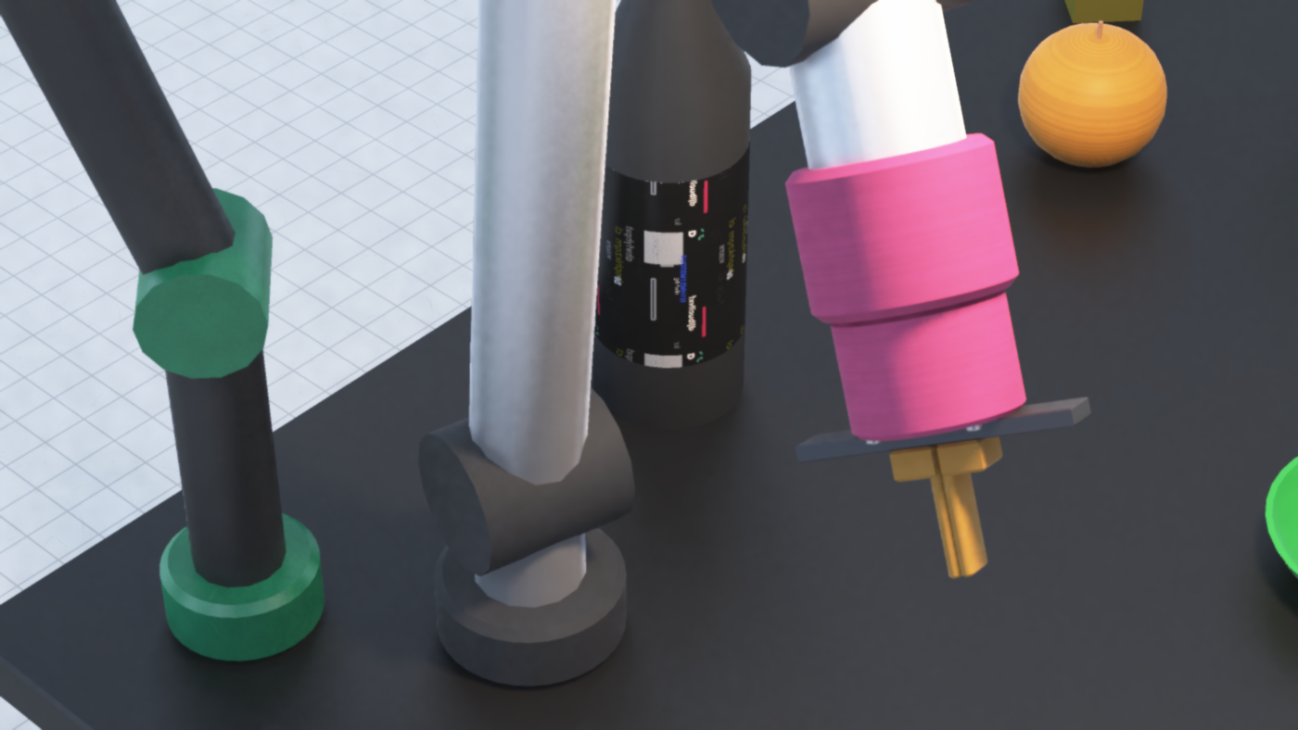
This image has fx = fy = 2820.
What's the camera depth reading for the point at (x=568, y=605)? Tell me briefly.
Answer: The camera is 4.1ft from the point at (x=568, y=605).
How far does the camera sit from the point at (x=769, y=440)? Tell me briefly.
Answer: Its depth is about 4.5ft.
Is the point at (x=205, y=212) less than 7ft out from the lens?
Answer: yep
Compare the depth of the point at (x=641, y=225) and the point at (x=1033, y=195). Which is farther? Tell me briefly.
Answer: The point at (x=1033, y=195) sits farther back.
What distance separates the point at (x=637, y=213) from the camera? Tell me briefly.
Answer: Its depth is about 4.3ft.
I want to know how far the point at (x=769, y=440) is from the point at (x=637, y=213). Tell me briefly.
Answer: That's roughly 0.5ft.
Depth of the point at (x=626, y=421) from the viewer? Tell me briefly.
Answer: Approximately 4.6ft.
